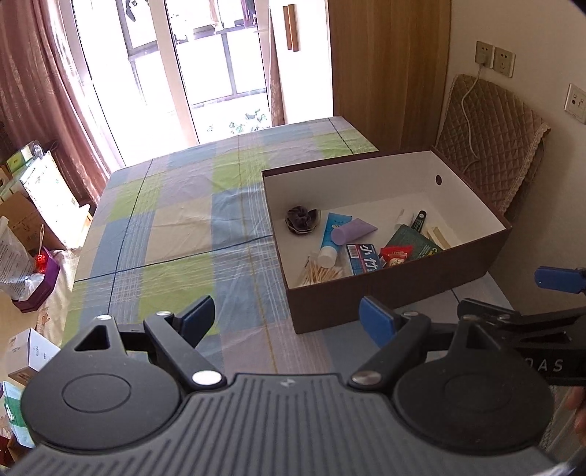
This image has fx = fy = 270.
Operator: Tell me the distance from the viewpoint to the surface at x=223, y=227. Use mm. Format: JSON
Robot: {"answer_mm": 542}
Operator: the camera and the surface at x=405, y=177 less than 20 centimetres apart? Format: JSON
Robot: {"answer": false}
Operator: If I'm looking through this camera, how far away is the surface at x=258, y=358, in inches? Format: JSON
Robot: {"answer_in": 13.8}
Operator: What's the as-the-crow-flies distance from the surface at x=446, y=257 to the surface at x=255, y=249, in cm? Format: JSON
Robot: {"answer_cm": 32.2}
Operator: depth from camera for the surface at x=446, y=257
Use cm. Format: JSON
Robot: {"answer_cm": 30.2}
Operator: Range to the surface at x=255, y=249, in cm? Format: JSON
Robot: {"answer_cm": 49.4}
